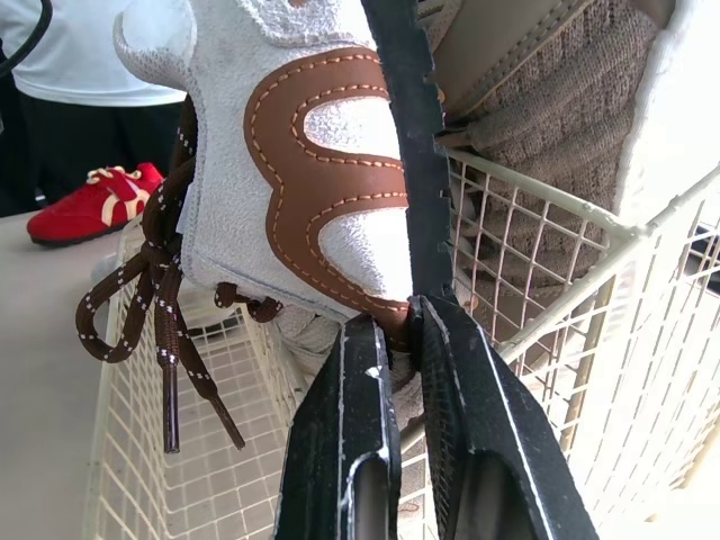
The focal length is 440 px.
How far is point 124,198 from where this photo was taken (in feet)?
1.72

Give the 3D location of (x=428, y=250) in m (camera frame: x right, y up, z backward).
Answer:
(0.019, 0.006, -0.119)

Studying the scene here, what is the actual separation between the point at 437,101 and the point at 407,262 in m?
0.04

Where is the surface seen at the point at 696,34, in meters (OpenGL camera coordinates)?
(0.074, 0.052, -0.093)

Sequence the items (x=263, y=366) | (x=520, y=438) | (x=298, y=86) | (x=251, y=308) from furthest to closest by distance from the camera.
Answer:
1. (x=263, y=366)
2. (x=251, y=308)
3. (x=298, y=86)
4. (x=520, y=438)

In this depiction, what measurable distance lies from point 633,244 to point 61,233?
1.867ft

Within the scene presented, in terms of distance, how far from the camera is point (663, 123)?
0.11 meters

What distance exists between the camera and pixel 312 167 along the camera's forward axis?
0.293 ft

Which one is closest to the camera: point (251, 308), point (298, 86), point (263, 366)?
point (298, 86)

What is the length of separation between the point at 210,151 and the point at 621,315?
11.8 cm

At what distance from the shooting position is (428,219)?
0.373 feet

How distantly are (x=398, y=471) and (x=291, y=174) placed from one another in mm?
60

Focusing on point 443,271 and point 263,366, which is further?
point 263,366

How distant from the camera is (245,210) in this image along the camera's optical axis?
97 mm

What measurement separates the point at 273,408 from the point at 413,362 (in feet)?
0.69

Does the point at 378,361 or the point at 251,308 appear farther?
the point at 251,308

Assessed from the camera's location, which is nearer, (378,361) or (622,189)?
(378,361)

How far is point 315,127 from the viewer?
88 mm

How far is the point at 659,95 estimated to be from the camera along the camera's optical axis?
0.334 ft

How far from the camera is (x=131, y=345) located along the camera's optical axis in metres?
0.13

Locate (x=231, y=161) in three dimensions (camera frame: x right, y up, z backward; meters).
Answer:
(-0.027, 0.024, -0.095)

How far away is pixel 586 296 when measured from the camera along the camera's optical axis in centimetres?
10.6

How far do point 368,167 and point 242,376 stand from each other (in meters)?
0.26
